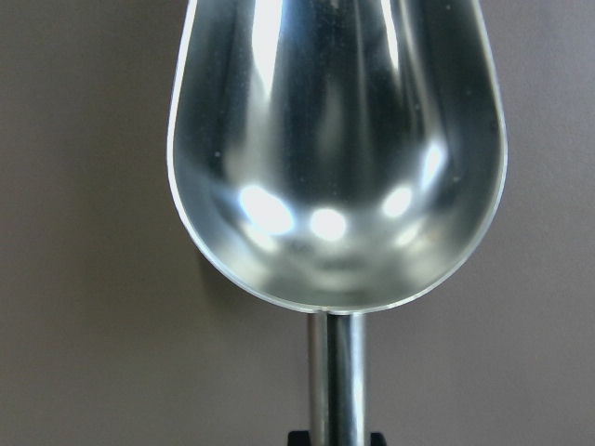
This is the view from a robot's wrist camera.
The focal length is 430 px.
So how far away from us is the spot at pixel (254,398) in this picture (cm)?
18.1
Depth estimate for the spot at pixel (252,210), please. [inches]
5.4
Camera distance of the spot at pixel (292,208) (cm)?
14.0
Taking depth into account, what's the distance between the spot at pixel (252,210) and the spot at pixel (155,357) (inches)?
3.4
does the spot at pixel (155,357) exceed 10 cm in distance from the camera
Yes.
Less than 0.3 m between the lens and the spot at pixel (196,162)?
Yes.
